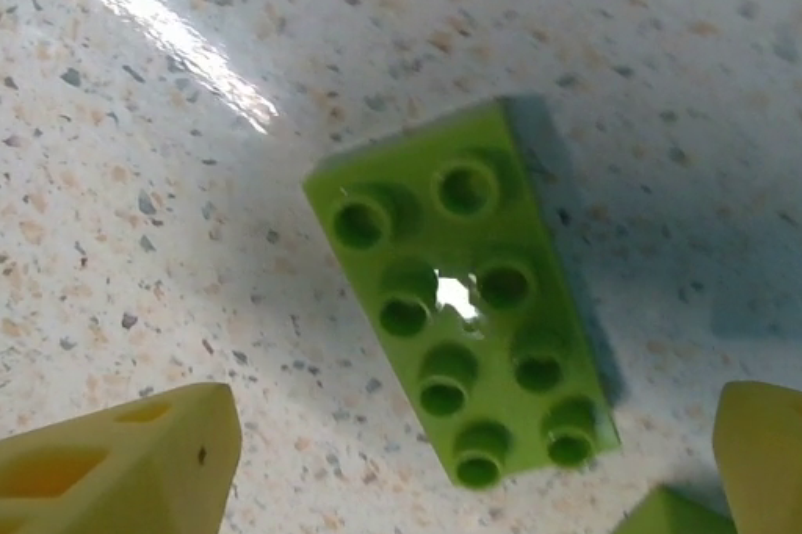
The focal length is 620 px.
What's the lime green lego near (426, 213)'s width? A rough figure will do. 0.03 m
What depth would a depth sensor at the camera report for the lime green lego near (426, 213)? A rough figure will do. 0.09 m
